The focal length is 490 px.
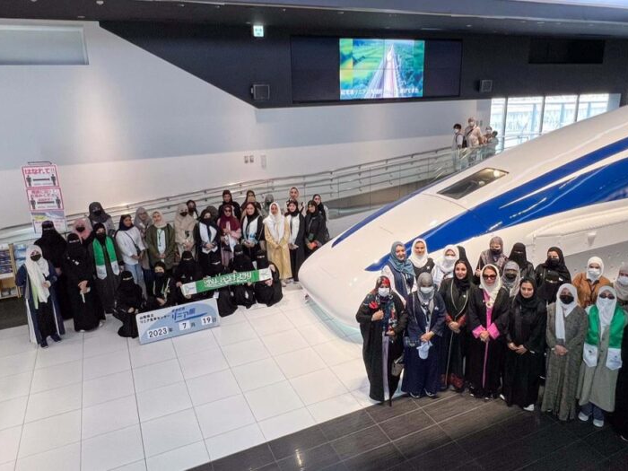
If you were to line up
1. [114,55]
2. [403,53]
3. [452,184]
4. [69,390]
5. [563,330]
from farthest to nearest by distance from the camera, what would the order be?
[403,53]
[114,55]
[452,184]
[69,390]
[563,330]

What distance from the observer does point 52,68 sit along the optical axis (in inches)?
332

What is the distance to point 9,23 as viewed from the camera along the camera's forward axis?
8.26 m

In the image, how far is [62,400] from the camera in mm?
5311

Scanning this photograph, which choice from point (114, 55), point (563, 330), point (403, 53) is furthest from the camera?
point (403, 53)

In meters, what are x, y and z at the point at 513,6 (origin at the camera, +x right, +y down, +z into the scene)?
(3.39, -3.87, 8.11)

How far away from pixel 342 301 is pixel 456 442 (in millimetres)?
2101

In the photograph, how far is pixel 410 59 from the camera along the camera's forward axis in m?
11.1

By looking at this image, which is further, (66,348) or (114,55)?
(114,55)

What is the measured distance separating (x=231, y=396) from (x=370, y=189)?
6051 mm

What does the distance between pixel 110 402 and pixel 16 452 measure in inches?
35.4

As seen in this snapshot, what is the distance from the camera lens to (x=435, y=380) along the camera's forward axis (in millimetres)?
4923

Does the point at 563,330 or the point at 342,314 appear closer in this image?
the point at 563,330

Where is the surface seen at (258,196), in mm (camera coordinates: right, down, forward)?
(-1114, -806, 10033)

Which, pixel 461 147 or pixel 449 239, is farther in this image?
pixel 461 147

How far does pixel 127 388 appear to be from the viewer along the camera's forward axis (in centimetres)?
548

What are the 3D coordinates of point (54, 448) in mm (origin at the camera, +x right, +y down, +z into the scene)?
(-2384, 1959, 4610)

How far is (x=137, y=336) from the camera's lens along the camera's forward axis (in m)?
6.61

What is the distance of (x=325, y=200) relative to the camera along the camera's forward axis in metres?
10.3

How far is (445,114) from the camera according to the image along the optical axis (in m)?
12.2

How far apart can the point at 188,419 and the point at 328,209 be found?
5473 mm

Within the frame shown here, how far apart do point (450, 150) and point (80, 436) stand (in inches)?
372

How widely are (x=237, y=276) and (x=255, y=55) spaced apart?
4.96 metres
